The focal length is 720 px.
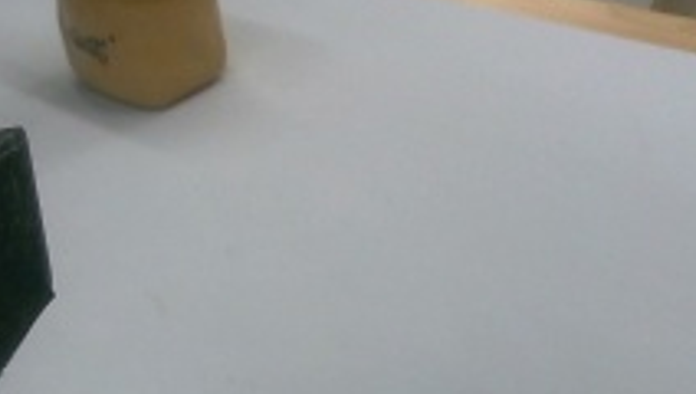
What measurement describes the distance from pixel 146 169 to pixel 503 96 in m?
0.177

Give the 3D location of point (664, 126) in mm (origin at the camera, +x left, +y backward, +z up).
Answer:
(-148, -331, 33)

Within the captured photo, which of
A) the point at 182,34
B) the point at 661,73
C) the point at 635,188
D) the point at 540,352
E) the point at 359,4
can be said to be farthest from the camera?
the point at 359,4

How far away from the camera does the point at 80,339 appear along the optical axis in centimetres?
23.5

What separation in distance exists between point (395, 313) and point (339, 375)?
32mm

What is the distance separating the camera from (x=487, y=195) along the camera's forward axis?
29.2cm

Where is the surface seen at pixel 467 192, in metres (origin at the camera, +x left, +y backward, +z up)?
(-0.049, -0.295, 0.002)

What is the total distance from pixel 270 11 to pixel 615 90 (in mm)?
217

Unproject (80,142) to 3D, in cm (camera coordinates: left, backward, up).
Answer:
(12.4, -33.1, 2.5)

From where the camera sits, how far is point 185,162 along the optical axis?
0.318 metres

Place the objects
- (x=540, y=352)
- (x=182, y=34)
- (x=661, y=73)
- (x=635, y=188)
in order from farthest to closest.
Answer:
(x=661, y=73) > (x=182, y=34) > (x=635, y=188) > (x=540, y=352)

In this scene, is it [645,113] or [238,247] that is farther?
[645,113]

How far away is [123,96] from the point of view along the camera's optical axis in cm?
34.9

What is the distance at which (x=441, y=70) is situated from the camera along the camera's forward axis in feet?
1.253

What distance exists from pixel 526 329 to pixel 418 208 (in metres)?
0.072

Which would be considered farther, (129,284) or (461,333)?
(129,284)

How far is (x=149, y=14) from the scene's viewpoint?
0.323 meters

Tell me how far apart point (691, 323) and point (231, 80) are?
24.8cm

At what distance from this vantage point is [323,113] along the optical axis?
13.72 inches

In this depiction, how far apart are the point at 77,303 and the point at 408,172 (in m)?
0.142

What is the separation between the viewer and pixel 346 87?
0.371 metres

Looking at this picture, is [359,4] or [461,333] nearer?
[461,333]

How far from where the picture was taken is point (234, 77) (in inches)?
15.03
